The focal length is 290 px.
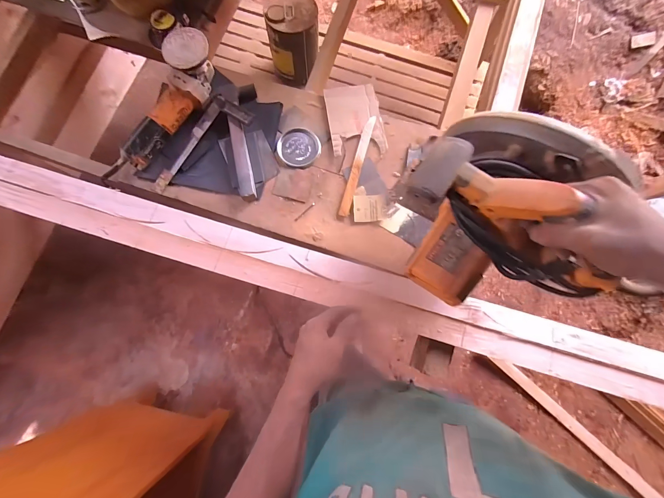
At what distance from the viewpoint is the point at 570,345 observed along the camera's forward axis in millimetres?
514

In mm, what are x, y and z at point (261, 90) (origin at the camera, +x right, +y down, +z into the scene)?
(-177, -398, 735)

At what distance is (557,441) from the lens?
121.0 cm

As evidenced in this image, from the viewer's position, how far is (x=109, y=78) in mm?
1493

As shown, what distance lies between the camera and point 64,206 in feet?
1.89

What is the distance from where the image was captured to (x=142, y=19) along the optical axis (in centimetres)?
78.3

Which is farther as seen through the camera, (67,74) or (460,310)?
(67,74)

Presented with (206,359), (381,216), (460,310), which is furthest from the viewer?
(206,359)

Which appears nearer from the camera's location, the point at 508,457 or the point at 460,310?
the point at 508,457

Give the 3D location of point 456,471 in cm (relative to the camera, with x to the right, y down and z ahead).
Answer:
(11.1, 19.9, 26.2)

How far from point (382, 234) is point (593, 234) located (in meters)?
0.38

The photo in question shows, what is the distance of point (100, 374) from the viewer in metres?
1.30

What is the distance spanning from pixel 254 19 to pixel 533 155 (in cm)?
120.1

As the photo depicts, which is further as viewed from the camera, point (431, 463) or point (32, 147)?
point (32, 147)

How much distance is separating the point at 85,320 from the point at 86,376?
0.27 meters

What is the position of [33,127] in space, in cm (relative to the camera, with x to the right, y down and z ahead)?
(-132.2, -54.0, 129.9)

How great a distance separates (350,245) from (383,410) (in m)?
0.31

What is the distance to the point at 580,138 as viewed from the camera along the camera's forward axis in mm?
306

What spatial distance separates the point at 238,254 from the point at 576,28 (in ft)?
6.13

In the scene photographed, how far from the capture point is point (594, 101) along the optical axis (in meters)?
1.38

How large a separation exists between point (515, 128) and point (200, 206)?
22.54 inches

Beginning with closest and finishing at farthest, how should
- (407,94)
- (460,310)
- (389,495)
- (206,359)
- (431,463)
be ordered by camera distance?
(389,495) → (431,463) → (460,310) → (407,94) → (206,359)

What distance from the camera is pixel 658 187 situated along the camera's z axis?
128.2 centimetres
